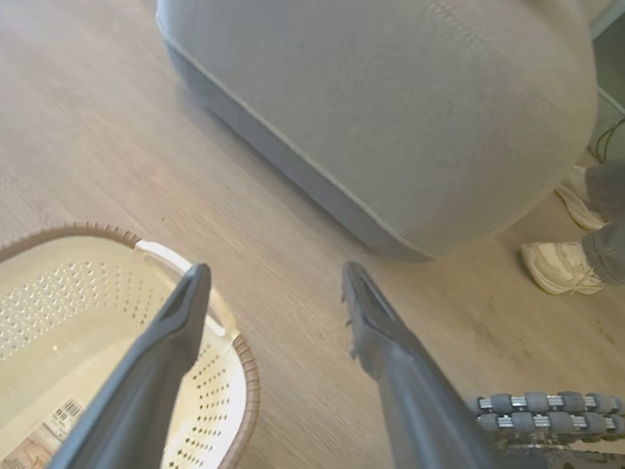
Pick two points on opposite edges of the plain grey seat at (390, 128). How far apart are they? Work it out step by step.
Actual span ≈ 45.3 cm
Edge pixels: (233, 128), (590, 128)
Apparent span = 590 − 233 = 357 px
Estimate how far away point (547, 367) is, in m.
0.606
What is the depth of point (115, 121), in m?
0.526
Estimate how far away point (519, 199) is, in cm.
37.8
